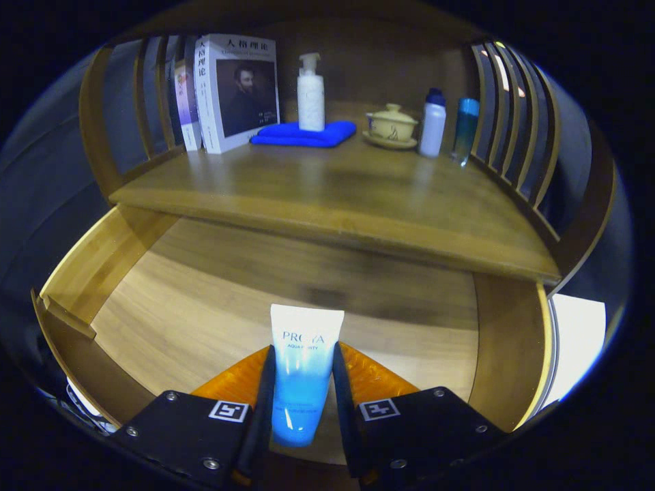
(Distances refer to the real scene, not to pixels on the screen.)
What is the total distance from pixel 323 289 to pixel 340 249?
0.076 meters

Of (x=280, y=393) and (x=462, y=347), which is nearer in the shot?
(x=280, y=393)

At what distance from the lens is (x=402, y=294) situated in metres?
0.248

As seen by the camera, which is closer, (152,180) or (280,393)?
(280,393)

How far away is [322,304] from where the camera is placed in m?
0.234

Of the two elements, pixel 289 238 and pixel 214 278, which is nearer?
pixel 214 278

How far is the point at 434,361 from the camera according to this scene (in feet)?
0.599

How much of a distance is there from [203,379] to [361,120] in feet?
1.715

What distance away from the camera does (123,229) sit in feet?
0.726

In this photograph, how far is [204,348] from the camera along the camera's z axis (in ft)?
0.577

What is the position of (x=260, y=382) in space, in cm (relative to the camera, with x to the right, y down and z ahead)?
(-3.1, 7.7, 8.7)

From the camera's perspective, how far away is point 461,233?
0.148 metres

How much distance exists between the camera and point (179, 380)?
0.141m

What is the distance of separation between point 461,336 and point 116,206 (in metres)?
0.482

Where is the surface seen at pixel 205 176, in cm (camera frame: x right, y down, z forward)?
(-14.0, -9.5, 22.2)

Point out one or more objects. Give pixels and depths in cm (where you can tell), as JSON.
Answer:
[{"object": "lidded cup", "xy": [391, 125], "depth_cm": 26.9}, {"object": "blue cloth", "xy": [303, 135], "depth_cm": 30.0}, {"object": "countertop", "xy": [336, 198], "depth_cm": 17.9}, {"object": "tube", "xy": [301, 372], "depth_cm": 11.9}, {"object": "open drawer", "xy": [84, 266]}, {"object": "white pump bottle", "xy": [311, 93], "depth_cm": 27.0}]

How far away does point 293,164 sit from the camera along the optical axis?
242mm

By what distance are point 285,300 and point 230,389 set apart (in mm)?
160
